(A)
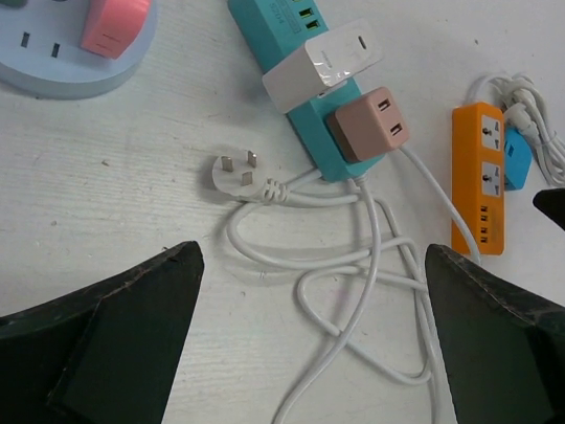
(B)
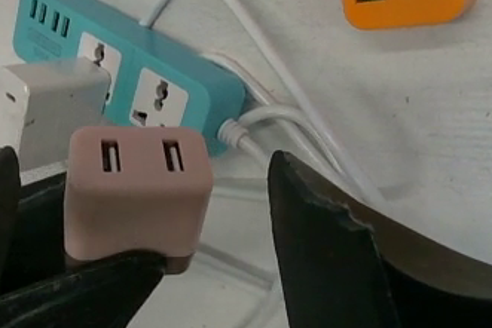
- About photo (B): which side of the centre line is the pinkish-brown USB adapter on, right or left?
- left
